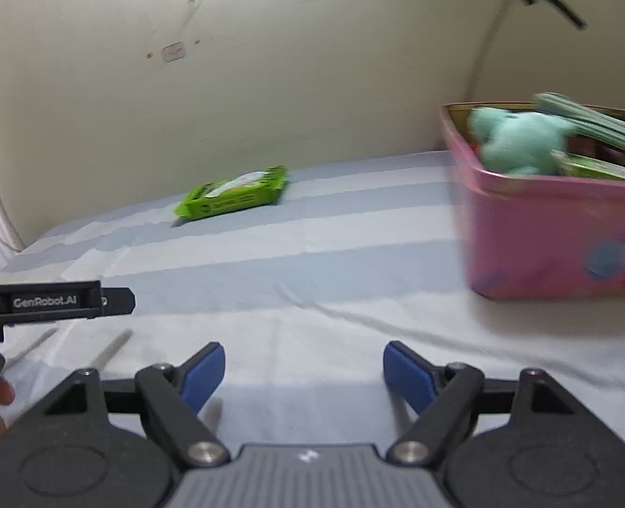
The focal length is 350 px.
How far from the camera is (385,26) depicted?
1.201ft

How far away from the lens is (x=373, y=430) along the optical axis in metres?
0.131

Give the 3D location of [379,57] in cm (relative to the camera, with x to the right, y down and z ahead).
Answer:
(8.5, -25.1, 38.9)

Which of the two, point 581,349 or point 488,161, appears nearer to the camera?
point 581,349

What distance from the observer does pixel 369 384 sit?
0.152 metres

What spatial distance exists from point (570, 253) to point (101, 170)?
24.30 inches

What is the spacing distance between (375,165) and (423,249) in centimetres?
21.6

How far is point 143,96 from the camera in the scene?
1.419ft

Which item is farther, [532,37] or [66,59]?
[66,59]

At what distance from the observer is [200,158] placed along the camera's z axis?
18.96 inches

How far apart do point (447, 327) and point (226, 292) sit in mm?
150

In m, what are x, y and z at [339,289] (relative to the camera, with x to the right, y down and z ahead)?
(0.017, 0.022, 0.218)

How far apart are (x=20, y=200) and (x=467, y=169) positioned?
79.0 centimetres

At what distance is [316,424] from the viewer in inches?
5.49

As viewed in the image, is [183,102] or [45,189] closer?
[183,102]

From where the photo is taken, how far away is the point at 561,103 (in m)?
0.233

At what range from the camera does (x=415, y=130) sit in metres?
0.436

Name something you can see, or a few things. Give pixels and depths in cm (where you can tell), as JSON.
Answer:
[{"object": "teal plush toy", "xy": [516, 140], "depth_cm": 20.6}, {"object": "green pouch", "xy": [602, 131]}, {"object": "pink biscuit tin", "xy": [569, 231], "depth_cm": 13.9}]
